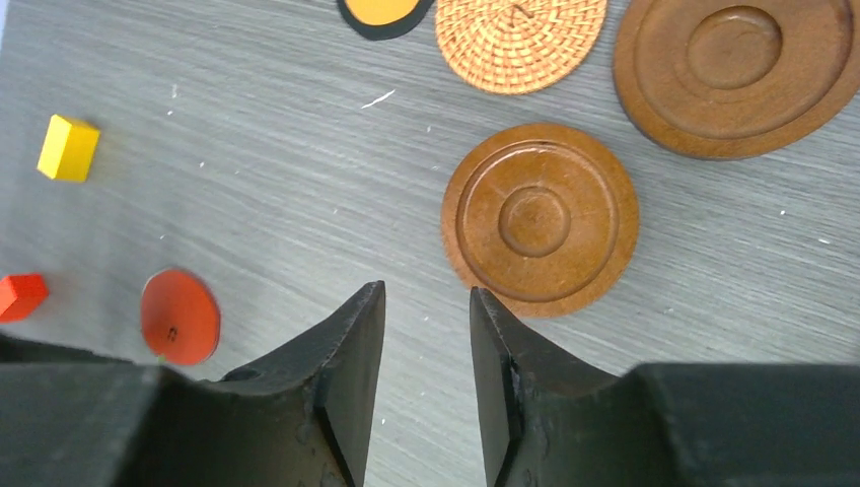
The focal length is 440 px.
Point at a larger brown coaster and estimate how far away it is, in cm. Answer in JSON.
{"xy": [736, 71], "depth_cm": 21.5}
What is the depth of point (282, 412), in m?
0.051
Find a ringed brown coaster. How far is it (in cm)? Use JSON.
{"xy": [540, 219], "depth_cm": 25.1}
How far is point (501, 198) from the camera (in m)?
0.256
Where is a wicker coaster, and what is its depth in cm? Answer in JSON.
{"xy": [519, 35], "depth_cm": 25.2}
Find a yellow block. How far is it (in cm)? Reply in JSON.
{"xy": [68, 147], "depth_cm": 36.9}
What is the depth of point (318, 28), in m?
0.306
